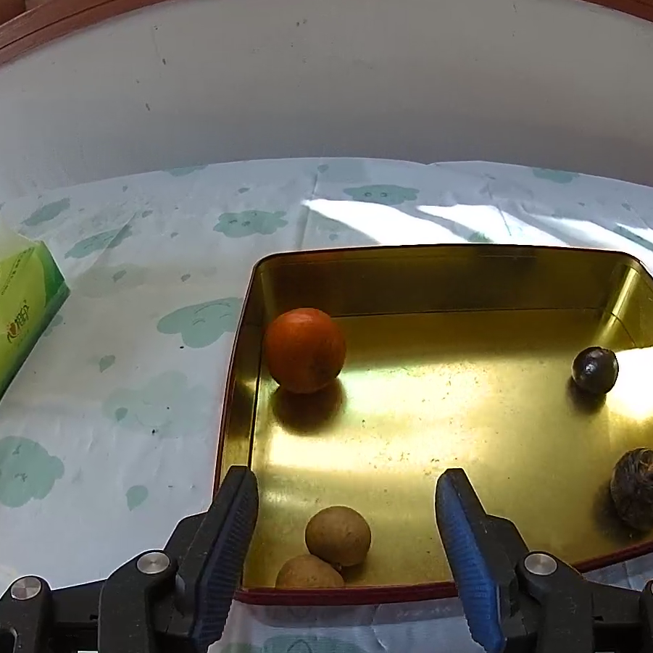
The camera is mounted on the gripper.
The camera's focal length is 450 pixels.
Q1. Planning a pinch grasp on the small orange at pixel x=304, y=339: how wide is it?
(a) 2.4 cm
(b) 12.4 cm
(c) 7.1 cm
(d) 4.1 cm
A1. (d) 4.1 cm

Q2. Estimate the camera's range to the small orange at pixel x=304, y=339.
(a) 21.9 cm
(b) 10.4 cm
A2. (a) 21.9 cm

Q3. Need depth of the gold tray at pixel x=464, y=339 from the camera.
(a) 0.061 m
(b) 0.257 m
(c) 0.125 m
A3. (b) 0.257 m

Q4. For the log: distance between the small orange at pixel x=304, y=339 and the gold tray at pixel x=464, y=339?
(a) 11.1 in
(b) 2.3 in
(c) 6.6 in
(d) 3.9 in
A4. (d) 3.9 in

